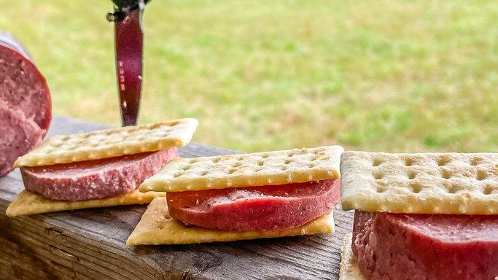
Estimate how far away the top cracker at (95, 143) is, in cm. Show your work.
Endpoints: (23, 154), (195, 131)
Actual span ≈ 6.7 cm
Apparent span = √((195 - 23)² + (154 - 131)²) = 174 px
Focal length ≈ 610 px
Distance = focal length · actual span / apparent span = 610 · 6.7 / 174 = 23.5 cm
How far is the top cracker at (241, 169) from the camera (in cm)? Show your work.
Endpoints: (144, 180), (340, 163)
Actual span ≈ 6.3 cm
Apparent span = √((340 - 144)² + (180 - 163)²) = 197 px
Distance = focal length · actual span / apparent span = 610 · 6.3 / 197 = 19.5 cm
